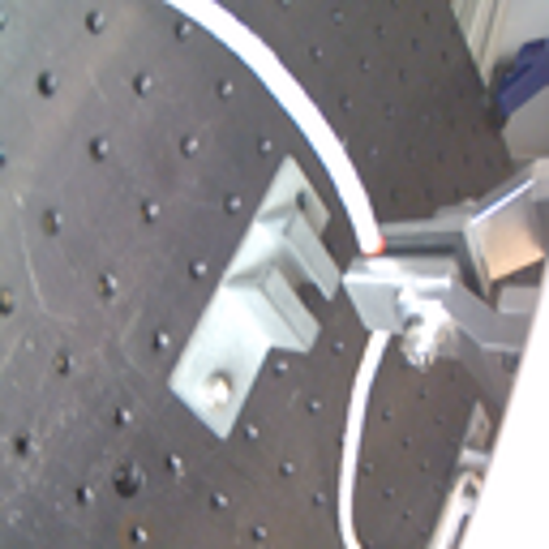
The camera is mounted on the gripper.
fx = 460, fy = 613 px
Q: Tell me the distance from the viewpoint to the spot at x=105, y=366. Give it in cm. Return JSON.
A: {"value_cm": 14.4}
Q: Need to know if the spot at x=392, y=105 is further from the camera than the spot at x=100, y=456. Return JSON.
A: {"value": true}
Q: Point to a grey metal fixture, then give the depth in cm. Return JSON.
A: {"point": [255, 302], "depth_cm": 16.0}
